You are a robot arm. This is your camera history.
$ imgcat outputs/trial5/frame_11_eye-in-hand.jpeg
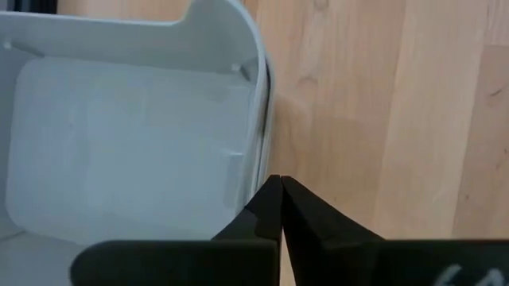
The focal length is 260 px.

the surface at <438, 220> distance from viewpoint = 0.149 meters
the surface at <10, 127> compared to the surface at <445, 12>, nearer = The surface at <445, 12>
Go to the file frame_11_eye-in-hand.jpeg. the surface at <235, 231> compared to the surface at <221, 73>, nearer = The surface at <235, 231>
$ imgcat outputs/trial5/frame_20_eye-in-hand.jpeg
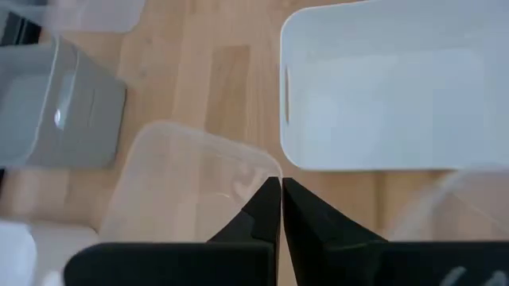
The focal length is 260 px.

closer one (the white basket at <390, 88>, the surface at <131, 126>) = The white basket at <390, 88>
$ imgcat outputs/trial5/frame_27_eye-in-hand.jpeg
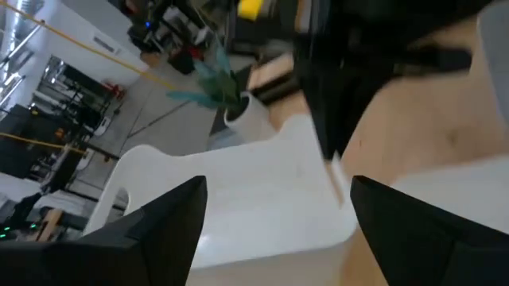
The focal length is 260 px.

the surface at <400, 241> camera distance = 0.076 meters
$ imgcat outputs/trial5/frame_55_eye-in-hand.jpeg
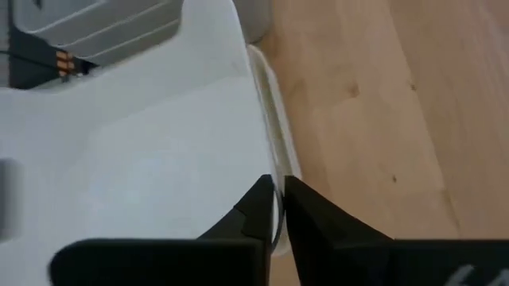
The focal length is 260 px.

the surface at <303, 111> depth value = 0.258 meters
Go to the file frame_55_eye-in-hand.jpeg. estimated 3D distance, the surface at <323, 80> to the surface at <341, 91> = 0.021 meters
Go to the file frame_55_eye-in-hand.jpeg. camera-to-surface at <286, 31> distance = 0.276 meters
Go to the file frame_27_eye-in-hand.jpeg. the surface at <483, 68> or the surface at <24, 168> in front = The surface at <483, 68>
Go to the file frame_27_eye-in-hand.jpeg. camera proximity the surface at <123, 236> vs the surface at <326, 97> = The surface at <123, 236>
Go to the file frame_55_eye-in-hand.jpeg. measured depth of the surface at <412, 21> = 0.240 meters
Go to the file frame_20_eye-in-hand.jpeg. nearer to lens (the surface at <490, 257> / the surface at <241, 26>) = The surface at <490, 257>
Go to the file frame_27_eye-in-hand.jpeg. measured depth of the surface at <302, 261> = 0.409 meters
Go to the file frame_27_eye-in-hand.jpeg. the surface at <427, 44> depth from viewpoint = 0.182 meters
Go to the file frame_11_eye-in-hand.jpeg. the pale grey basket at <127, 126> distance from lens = 0.170 meters
